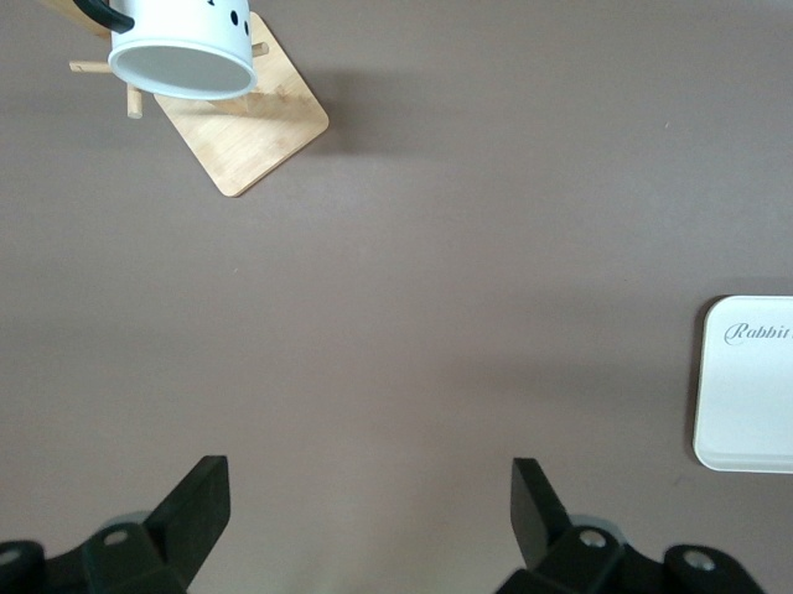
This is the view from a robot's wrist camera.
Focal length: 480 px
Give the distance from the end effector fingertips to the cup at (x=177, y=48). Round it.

29 cm.

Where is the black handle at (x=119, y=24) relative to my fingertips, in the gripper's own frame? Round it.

15 cm to the left / 21 cm up / 13 cm forward.

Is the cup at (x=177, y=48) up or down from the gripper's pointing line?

Up.

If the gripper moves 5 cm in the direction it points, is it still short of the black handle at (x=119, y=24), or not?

Yep.

